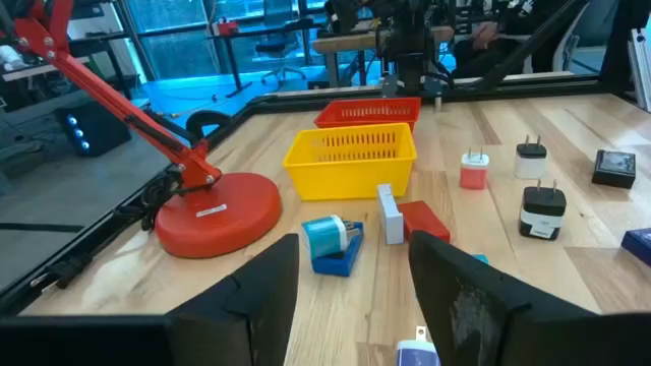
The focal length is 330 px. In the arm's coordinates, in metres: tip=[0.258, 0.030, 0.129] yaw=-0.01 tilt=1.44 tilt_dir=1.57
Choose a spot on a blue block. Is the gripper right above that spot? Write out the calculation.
Blue block: at (333, 264)
Where the gripper would land: below the image
Error right in the image ≈ -0.022 m
Error up in the image ≈ 0.139 m
Image right, in the arm's axes = (cos(yaw), sin(yaw)) = (cos(-0.01), sin(-0.01)) = (1.000, -0.010)
Image up, in the arm's axes = (-sin(yaw), cos(yaw)) = (0.010, 1.000)
Move = error right × image right + error up × image up = -0.022 × (1.000, -0.010) + 0.139 × (0.010, 1.000) = (-0.021, 0.139) m
Target = tip + move = (0.258, 0.030) + (-0.021, 0.139) = (0.237, 0.169) m
Length of the move = √((-0.021)² + 0.139²) = 0.141 m
Lined up (within 0.02 m)? 0.141 ≥ 0.02, so no
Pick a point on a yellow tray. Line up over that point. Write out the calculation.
Yellow tray: at (373, 163)
Where the gripper would land: below the image
Error right in the image ≈ 0.030 m
Error up in the image ≈ 0.238 m
Image right, in the arm's axes = (cos(yaw), sin(yaw)) = (cos(-0.01), sin(-0.01)) = (1.000, -0.010)
Image up, in the arm's axes = (-sin(yaw), cos(yaw)) = (0.010, 1.000)
Move = error right × image right + error up × image up = 0.030 × (1.000, -0.010) + 0.238 × (0.010, 1.000) = (0.032, 0.238) m
Target = tip + move = (0.258, 0.030) + (0.032, 0.238) = (0.290, 0.268) m
Length of the move = √(0.032² + 0.238²) = 0.240 m
Lined up already (within 0.02 m)? 0.240 ≥ 0.02, so no
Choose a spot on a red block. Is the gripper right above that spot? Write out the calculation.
Red block: at (421, 220)
Where the gripper would land: below the image
Error right in the image ≈ 0.068 m
Error up in the image ≈ 0.186 m
Image right, in the arm's axes = (cos(yaw), sin(yaw)) = (cos(-0.01), sin(-0.01)) = (1.000, -0.010)
Image up, in the arm's axes = (-sin(yaw), cos(yaw)) = (0.010, 1.000)
Move = error right × image right + error up × image up = 0.068 × (1.000, -0.010) + 0.186 × (0.010, 1.000) = (0.070, 0.185) m
Target = tip + move = (0.258, 0.030) + (0.070, 0.185) = (0.328, 0.215) m
Length of the move = √(0.070² + 0.185²) = 0.198 m
Lined up (within 0.02 m)? 0.198 ≥ 0.02, so no
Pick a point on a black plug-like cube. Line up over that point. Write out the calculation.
Black plug-like cube: at (613, 174)
Where the gripper would land: below the image
Error right in the image ≈ 0.286 m
Error up in the image ≈ 0.229 m
Image right, in the arm's axes = (cos(yaw), sin(yaw)) = (cos(-0.01), sin(-0.01)) = (1.000, -0.010)
Image up, in the arm's axes = (-sin(yaw), cos(yaw)) = (0.010, 1.000)
Move = error right × image right + error up × image up = 0.286 × (1.000, -0.010) + 0.229 × (0.010, 1.000) = (0.288, 0.226) m
Target = tip + move = (0.258, 0.030) + (0.288, 0.226) = (0.546, 0.256) m
Length of the move = √(0.288² + 0.226²) = 0.366 m
Lined up already (within 0.02 m)? 0.366 ≥ 0.02, so no
